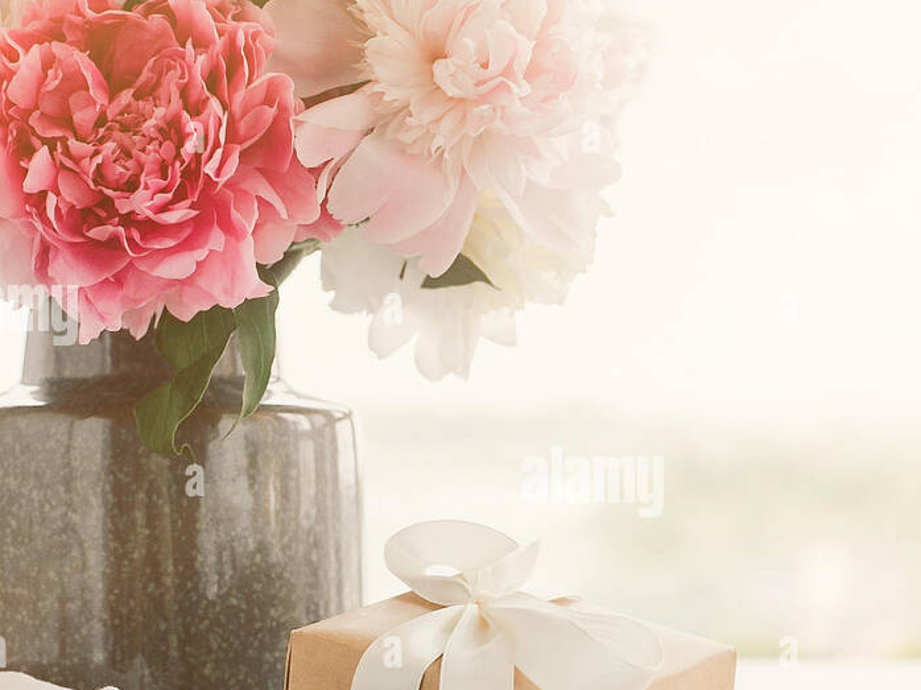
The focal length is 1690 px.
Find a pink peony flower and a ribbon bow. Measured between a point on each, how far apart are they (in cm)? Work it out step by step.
Pink peony flower: at (141, 156), depth ~ 55.8 cm
Ribbon bow: at (476, 666), depth ~ 57.4 cm
Offset across the image ~ 20.3 cm
Depth offset = 57.4 - 55.8 = 1.6 cm
Distance = sqrt(offset across the image**2 + depth offset**2) = sqrt(20.3**2 + 1.6**2) = 20.4 cm
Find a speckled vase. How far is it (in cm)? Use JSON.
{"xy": [144, 538], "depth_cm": 65.3}
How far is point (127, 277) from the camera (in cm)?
57.5
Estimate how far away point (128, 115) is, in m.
0.561
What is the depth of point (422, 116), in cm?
58.5
